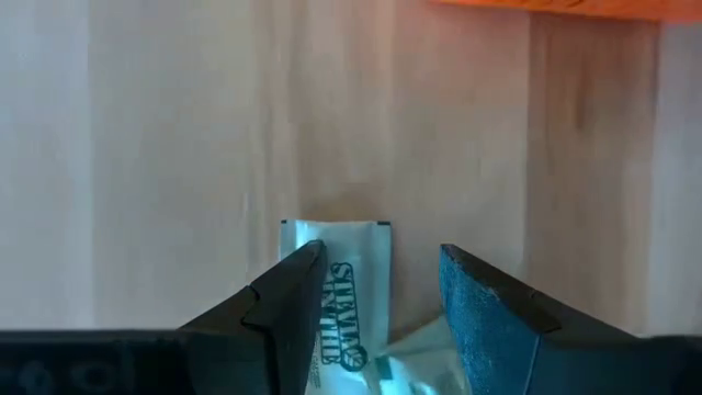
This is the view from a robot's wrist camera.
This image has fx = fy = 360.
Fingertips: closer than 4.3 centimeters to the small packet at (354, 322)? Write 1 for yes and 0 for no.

1

